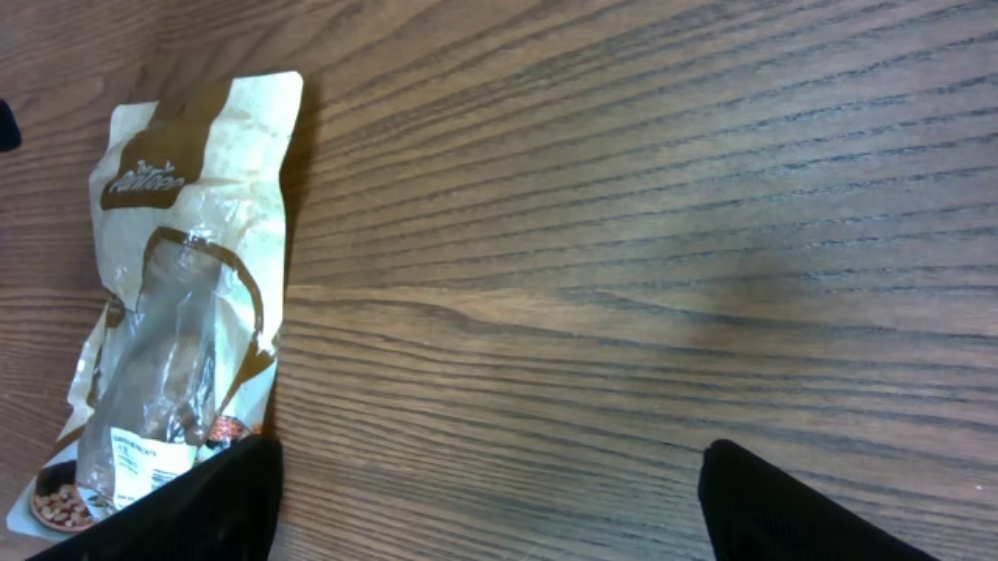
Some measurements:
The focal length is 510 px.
**sideways move needed to align with the tan packet at 178,357?**
Left: 0.137 m

**how far is the white label at 150,460 off the gripper centerline, left or right?**
Left: 0.144 m

**How far away does the tan packet at 178,357 sit from the point where this was shot?**
0.216 m

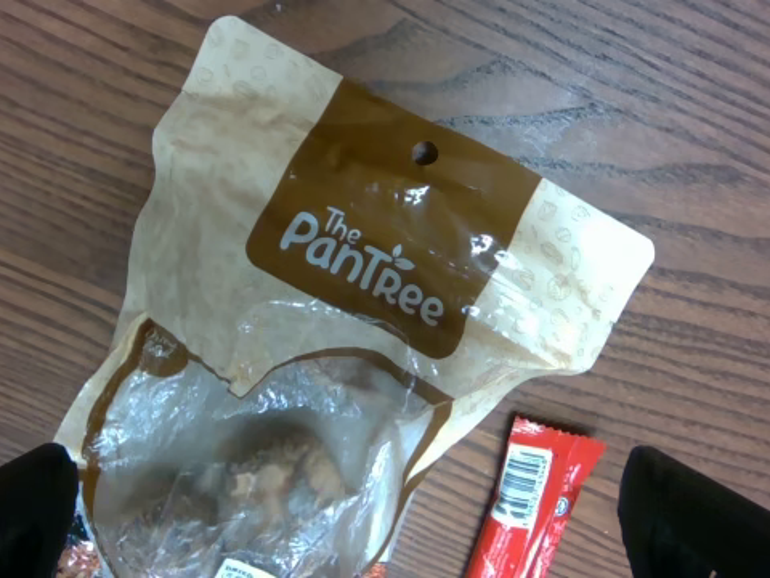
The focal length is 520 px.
**sideways move needed to align with the tan PanTree snack bag at 374,275?**
Right: 0.011 m

**How far away does the tan PanTree snack bag at 374,275 sit from the point where this was shot?**
0.154 m

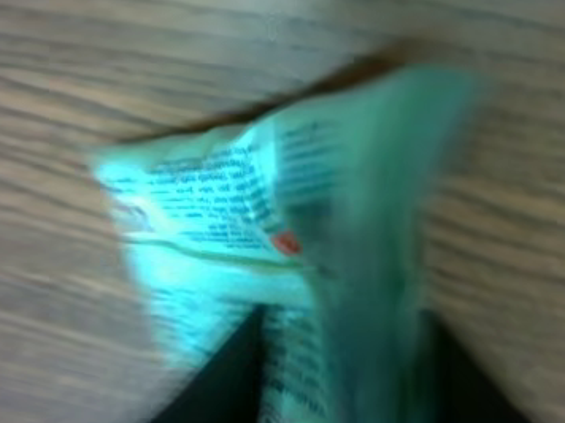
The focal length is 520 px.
**sideways move needed to align with the teal plastic packet at 267,216?**
Left: 0.023 m

**How far away does the teal plastic packet at 267,216 sit from the point where this was shot?**
0.145 m

